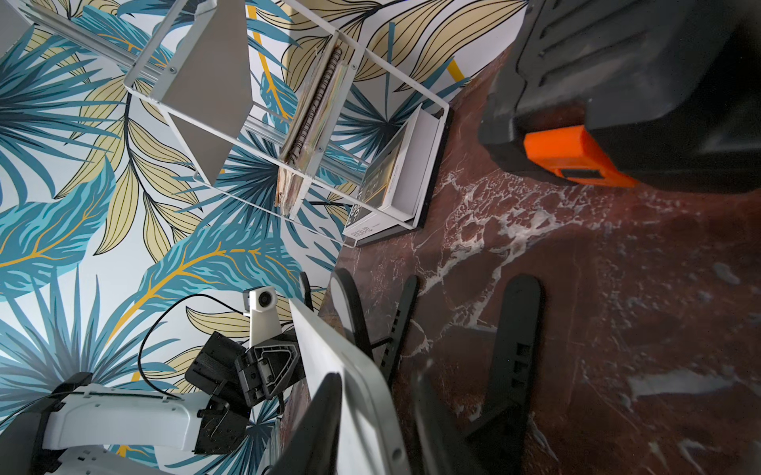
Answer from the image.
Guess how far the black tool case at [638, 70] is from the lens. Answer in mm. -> 99
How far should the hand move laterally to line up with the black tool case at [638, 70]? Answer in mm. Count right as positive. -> +97
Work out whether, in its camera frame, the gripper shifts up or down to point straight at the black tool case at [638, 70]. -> up
